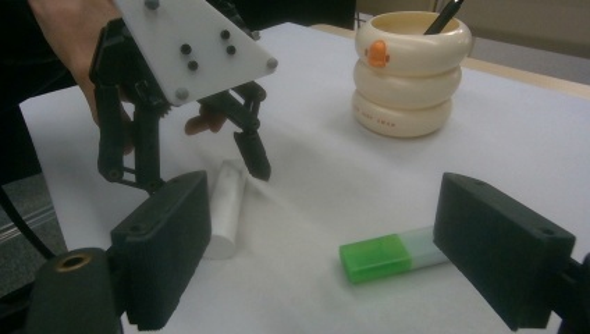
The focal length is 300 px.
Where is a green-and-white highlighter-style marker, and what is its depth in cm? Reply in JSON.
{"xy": [377, 258], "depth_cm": 18.8}
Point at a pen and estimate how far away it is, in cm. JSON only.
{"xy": [437, 24], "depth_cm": 26.3}
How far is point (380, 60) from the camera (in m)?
0.26
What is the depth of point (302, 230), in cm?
22.8
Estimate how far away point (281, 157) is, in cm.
29.5
